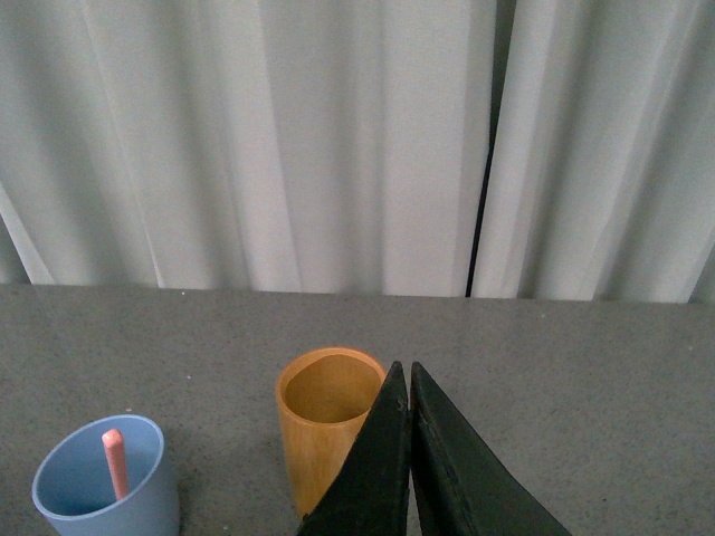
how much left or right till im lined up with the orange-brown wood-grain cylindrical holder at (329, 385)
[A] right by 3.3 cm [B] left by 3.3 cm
[B] left by 3.3 cm

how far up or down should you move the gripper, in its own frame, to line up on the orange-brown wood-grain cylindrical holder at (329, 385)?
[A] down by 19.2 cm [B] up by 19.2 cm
[A] down by 19.2 cm

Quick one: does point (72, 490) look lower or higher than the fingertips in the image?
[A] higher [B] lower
[B] lower

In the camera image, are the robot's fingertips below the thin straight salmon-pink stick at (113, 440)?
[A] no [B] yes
[A] no

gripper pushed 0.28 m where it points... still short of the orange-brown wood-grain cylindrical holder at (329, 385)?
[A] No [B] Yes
[A] No

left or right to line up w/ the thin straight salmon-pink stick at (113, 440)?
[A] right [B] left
[B] left

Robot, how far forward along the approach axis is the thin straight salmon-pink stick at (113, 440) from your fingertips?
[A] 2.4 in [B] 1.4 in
[A] 2.4 in

